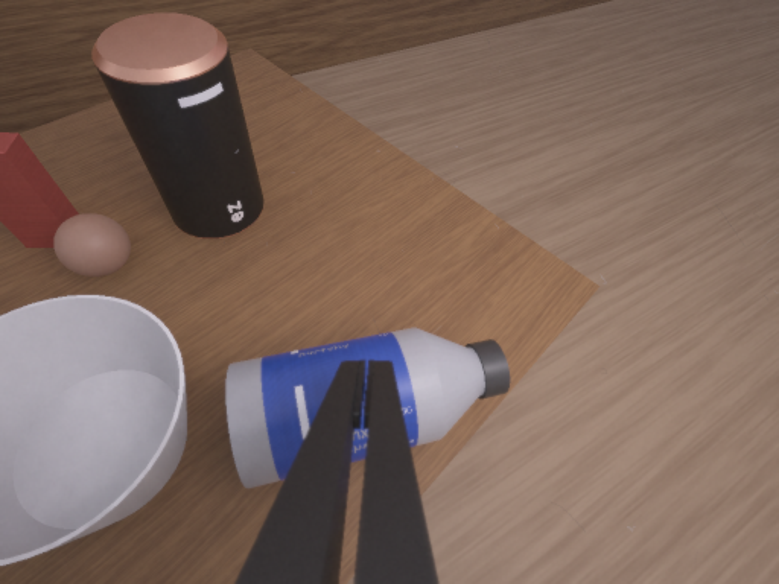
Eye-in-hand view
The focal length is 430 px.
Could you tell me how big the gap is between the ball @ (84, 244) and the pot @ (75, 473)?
5.6cm

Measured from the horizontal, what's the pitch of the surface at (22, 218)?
90°

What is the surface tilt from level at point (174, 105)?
90°

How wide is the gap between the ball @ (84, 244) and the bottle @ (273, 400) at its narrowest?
11.7cm

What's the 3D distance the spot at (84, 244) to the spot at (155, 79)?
11.0cm

